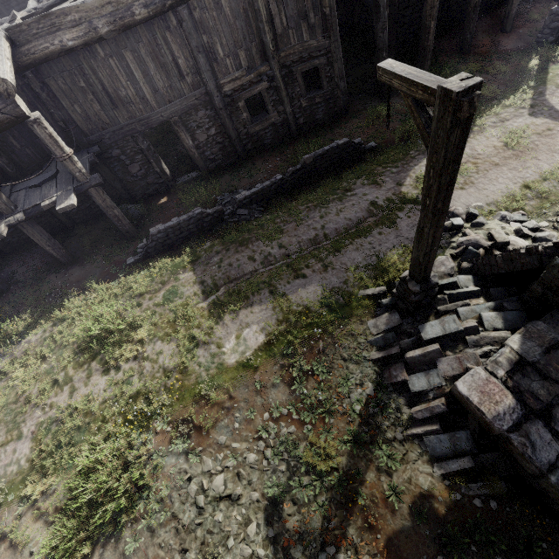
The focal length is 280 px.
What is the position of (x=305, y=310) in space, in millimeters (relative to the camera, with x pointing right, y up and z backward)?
(647, -778, -7016)

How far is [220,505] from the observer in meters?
5.09

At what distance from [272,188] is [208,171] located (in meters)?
3.75

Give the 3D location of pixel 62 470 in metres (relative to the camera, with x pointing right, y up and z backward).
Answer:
(-4.59, -4.03, -5.91)

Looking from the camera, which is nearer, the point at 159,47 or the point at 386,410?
the point at 386,410

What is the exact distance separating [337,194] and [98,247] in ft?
28.5

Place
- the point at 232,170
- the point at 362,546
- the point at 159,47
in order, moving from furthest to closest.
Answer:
the point at 232,170
the point at 159,47
the point at 362,546

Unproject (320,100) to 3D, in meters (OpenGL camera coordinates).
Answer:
(1.68, 7.41, -11.59)

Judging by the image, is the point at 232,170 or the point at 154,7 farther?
the point at 232,170

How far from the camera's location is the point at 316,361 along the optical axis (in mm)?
6238

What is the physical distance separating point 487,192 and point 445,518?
7.92 meters

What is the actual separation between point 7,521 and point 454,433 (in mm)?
8711

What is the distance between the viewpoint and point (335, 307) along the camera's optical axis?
6.93 m

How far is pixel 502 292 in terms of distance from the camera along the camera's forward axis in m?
5.91

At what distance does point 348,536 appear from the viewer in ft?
14.9

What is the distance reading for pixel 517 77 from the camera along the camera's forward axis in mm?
11203

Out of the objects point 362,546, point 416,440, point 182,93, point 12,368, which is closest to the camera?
point 362,546

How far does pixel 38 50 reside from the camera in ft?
25.3

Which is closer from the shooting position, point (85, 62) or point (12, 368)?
point (12, 368)

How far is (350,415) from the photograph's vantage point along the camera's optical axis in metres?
5.55

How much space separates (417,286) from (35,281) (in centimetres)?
1191

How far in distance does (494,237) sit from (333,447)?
609 cm

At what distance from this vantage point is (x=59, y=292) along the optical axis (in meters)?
9.20
